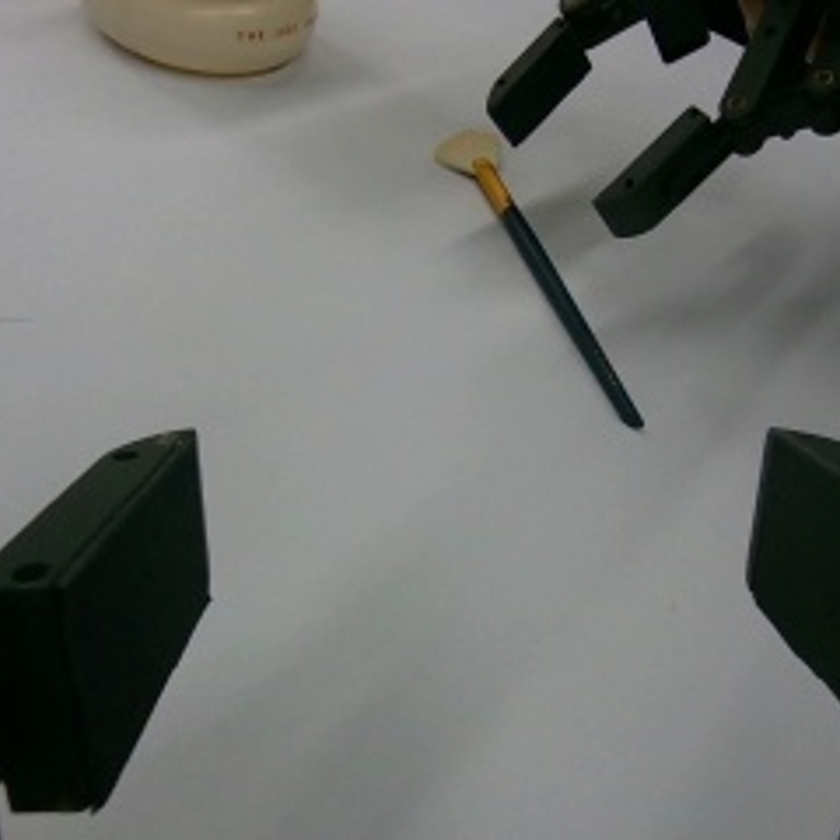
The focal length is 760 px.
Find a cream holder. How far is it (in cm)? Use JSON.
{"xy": [204, 36], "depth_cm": 30.4}
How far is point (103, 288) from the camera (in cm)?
22.6
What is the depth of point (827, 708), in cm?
18.8
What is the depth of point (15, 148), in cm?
26.2
